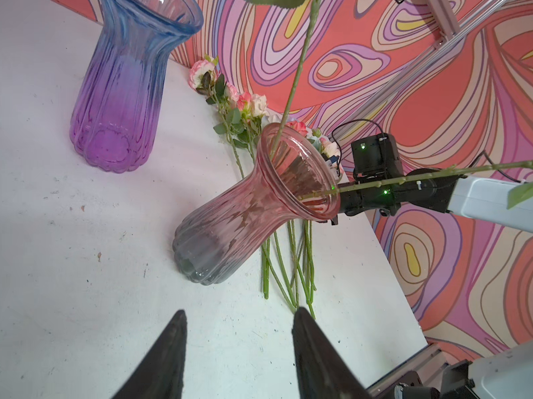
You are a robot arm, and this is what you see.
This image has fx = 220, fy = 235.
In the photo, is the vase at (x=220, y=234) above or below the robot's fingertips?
above
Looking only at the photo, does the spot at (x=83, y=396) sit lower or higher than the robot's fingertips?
lower
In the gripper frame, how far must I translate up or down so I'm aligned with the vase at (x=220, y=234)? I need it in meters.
down 0.065 meters
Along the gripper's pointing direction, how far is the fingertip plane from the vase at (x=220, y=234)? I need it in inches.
5.9 inches
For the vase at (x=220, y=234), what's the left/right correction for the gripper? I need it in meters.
left 0.019 meters
